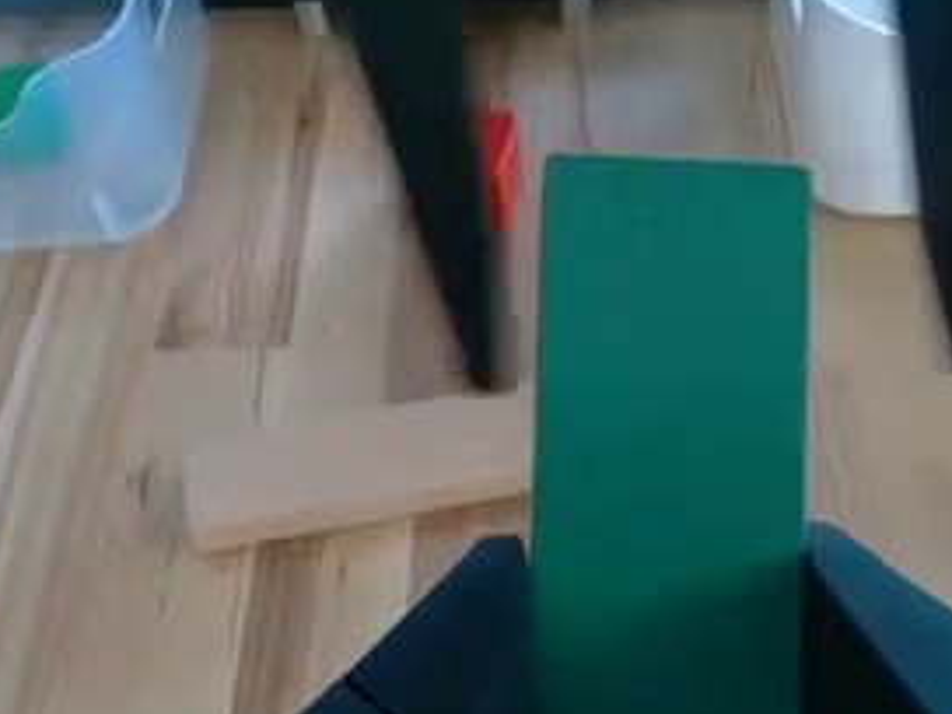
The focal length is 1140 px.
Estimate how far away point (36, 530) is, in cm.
32.7
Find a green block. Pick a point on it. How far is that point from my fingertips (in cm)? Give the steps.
Where the fingertips would meet: at (650, 582), depth ≈ 10.9 cm
Green block: at (670, 397), depth ≈ 9.6 cm
Ahead = object depth - fingertip depth = 9.6 - 10.9 = -1.3 cm
Right of the fingertips ≈ 0.0 cm
Down from the fingertips ≈ -1.8 cm
Total distance = sqrt(ahead^2 + right^2 + down^2) = sqrt((-1.3)^2 + 0.0^2 + (-1.8)^2) = 2.2 cm
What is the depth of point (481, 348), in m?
0.13
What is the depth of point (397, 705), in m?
0.07
